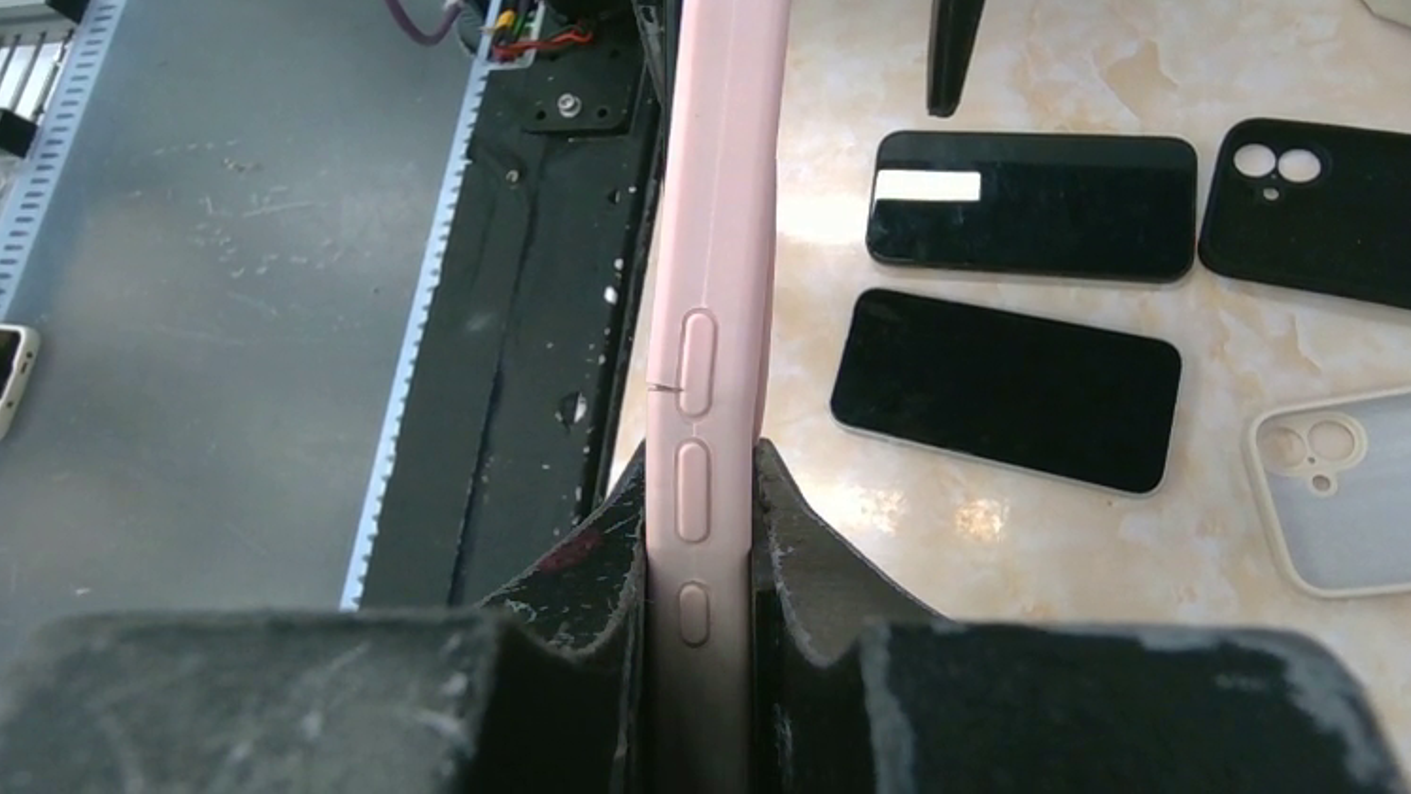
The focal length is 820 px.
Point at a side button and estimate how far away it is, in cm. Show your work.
Pixel: (697, 511)
Edges: (692, 441), (692, 541)
Span in pixels = 541 - 441 = 100 px
Physical span ≈ 1.1 cm
Depth = focal length × physical span / span in pixels = 820 × 1.1 / 100 = 9.0 cm
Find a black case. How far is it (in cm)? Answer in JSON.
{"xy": [1372, 224], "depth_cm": 34.7}
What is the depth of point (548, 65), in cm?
49.5
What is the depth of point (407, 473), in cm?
44.4
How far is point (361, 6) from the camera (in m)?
0.563
